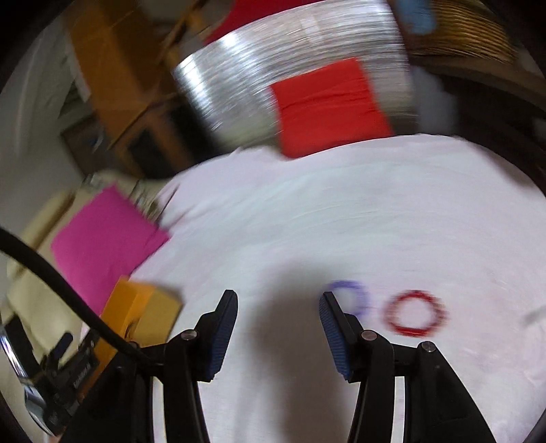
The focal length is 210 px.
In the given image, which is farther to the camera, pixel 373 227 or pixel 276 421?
pixel 373 227

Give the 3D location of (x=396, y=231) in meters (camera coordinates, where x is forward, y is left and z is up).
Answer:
(0.256, -0.165, 0.012)

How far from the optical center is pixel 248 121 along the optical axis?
872mm

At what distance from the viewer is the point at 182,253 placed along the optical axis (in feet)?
1.51

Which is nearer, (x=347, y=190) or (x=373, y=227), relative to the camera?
(x=373, y=227)

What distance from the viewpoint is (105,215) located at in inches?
20.44

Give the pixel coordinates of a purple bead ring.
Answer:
(355, 301)

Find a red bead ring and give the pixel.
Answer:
[414,312]

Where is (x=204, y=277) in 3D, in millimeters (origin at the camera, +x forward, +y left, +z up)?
(358, 129, -66)

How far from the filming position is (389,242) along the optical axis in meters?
0.25

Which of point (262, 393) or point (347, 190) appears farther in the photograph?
point (347, 190)

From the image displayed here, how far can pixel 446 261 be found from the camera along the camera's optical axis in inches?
7.58

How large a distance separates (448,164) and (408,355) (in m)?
0.44

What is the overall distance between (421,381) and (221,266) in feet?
1.12

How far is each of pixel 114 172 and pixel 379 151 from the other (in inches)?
49.03

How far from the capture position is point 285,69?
65.2 centimetres

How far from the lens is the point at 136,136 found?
77.0 centimetres

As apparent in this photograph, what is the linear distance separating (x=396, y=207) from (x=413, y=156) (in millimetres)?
206

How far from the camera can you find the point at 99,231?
0.49m
